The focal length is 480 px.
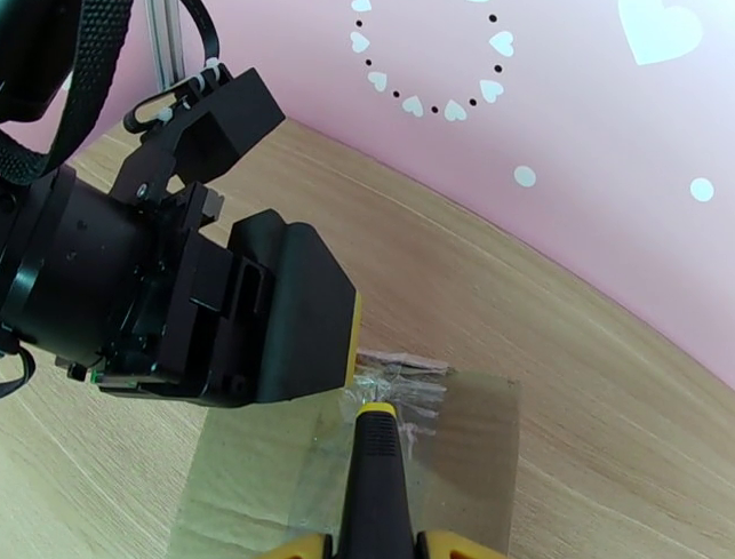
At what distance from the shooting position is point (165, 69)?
0.59 meters

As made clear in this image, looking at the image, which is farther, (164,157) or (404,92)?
(404,92)

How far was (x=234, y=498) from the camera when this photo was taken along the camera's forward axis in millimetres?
309

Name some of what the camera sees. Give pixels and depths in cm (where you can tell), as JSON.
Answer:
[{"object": "crumpled clear tape", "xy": [404, 390]}, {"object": "black-and-yellow utility knife", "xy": [374, 488], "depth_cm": 8.9}]

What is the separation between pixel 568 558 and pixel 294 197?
1.378 ft

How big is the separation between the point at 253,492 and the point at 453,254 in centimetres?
28.3

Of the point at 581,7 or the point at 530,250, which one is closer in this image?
the point at 581,7

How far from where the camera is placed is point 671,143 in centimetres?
32.4

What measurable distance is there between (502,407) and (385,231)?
20.0 centimetres

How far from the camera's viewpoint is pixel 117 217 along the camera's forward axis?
13.6 centimetres

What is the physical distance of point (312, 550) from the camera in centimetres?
7.7

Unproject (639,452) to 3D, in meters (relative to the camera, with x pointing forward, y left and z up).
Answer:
(0.363, -0.250, -0.153)

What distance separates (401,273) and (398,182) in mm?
120

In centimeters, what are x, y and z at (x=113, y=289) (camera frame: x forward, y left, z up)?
(13.0, 7.6, -0.2)

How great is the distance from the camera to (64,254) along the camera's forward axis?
116 millimetres

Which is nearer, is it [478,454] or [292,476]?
[292,476]

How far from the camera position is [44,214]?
111 millimetres

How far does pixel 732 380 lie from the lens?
0.41 metres
